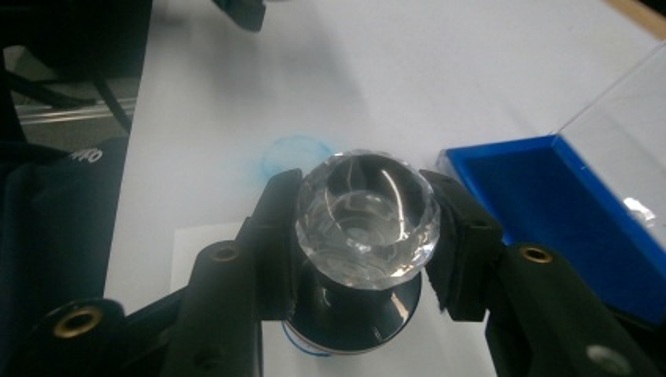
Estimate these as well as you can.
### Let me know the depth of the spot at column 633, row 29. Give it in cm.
35.8 cm

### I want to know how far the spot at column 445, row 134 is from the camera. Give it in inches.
9.5 in

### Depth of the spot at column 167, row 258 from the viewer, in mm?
172 mm

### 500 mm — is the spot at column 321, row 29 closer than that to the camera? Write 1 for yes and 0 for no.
1

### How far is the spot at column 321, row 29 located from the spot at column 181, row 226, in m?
0.226 m

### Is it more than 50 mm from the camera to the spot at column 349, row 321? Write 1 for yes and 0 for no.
1

